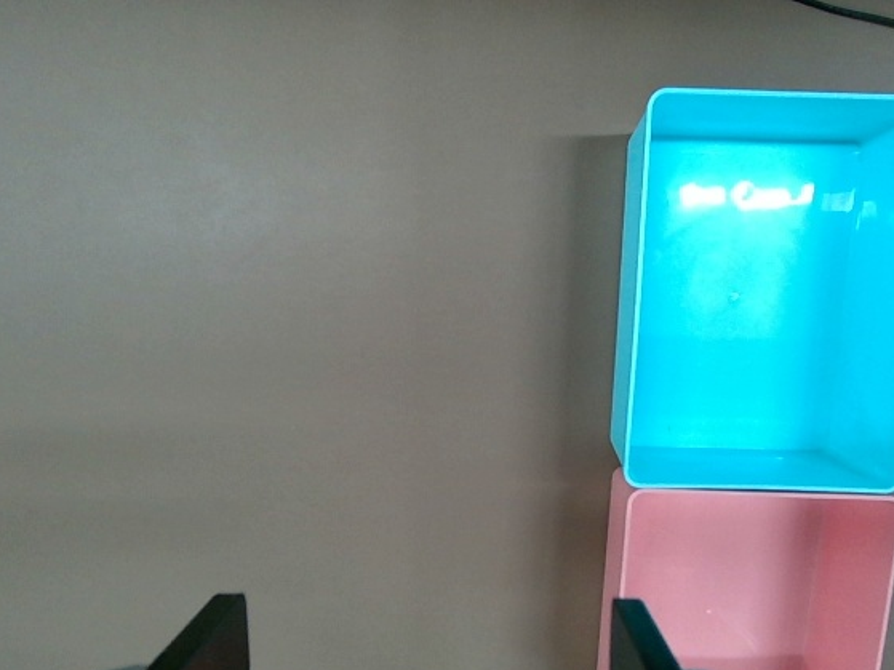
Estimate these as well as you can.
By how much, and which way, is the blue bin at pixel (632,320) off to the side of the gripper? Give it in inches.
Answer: Around 5.7 in right.
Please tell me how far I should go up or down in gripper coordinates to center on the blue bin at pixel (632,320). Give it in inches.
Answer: Move the gripper 2.9 in up.
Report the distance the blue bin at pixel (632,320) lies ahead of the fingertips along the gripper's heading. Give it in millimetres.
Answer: 360 mm in the pointing direction.
